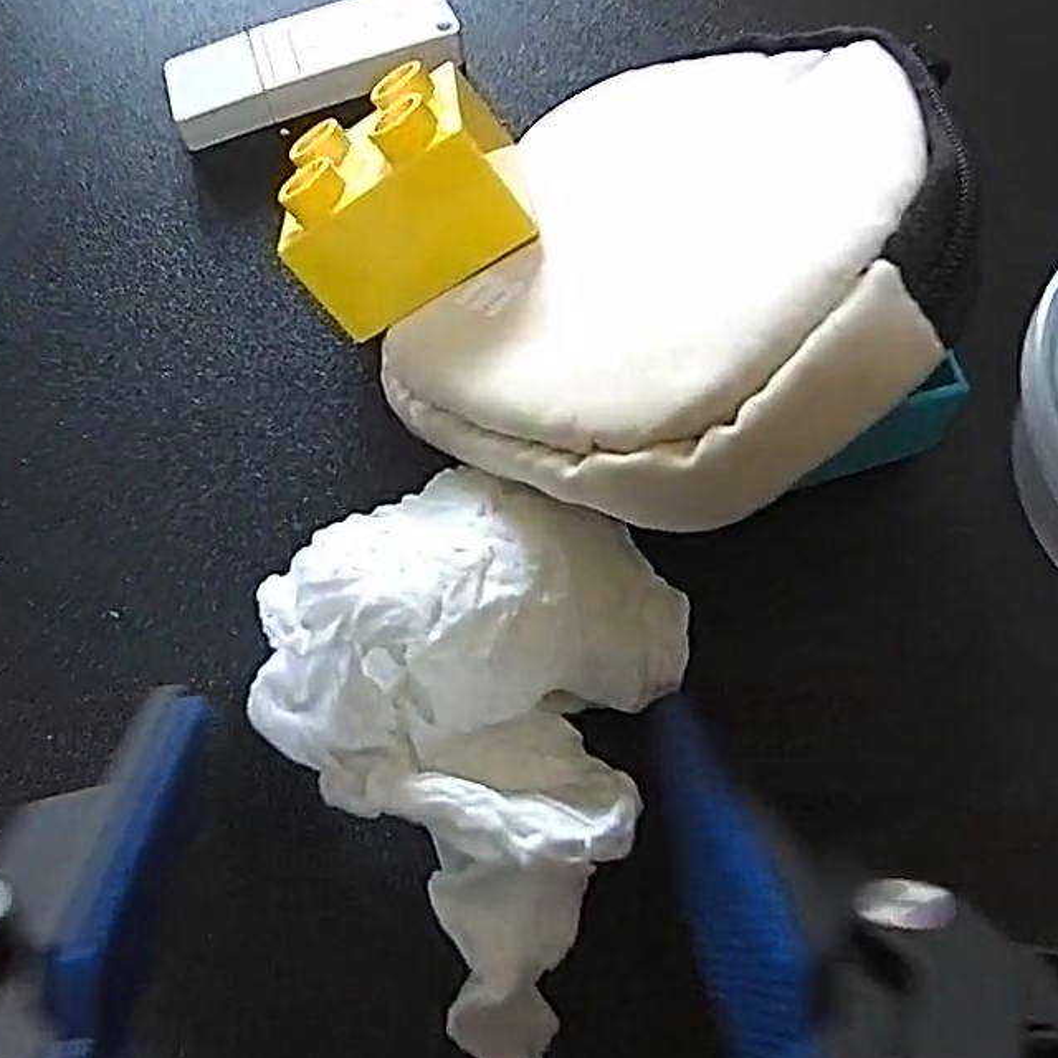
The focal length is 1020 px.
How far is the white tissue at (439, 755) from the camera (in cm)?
11.3
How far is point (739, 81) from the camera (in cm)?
12.9
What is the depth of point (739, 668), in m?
0.13
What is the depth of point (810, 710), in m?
0.13
